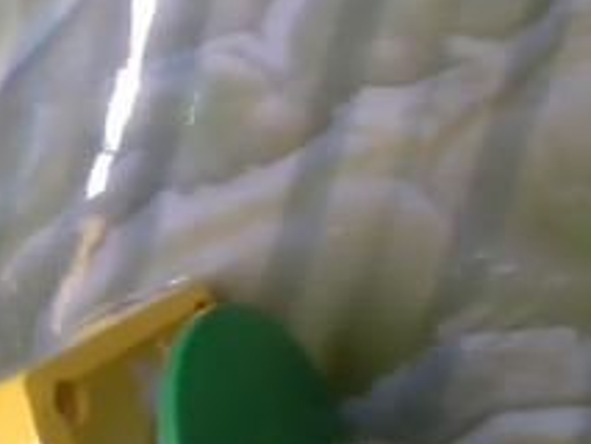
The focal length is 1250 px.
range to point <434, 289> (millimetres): 281
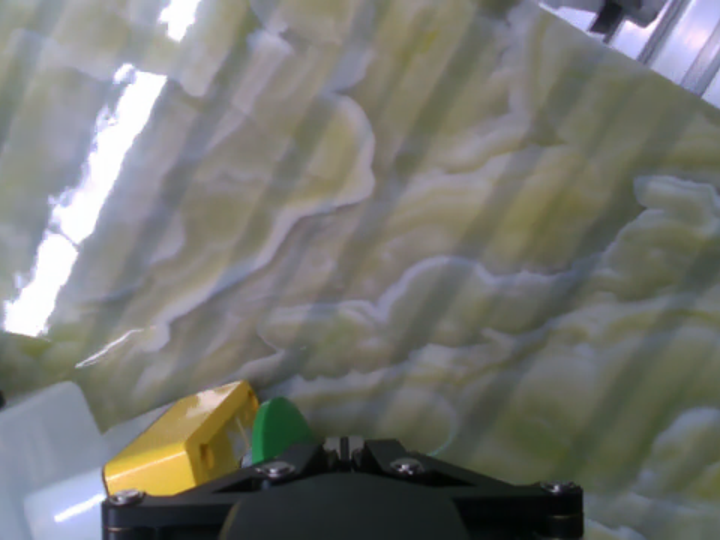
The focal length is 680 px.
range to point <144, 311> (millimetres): 294
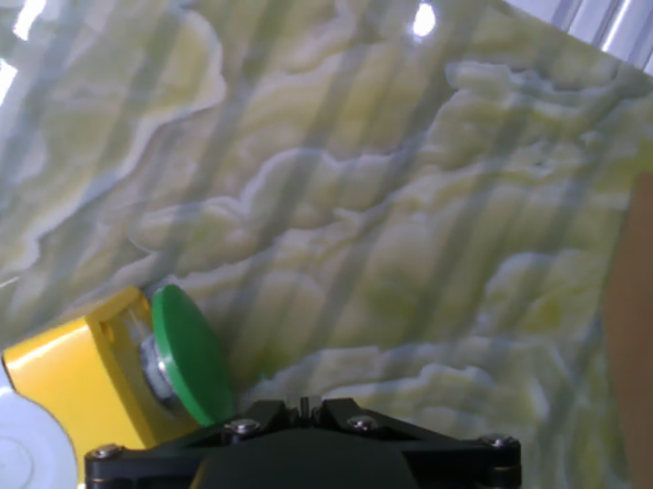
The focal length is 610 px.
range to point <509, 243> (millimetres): 288
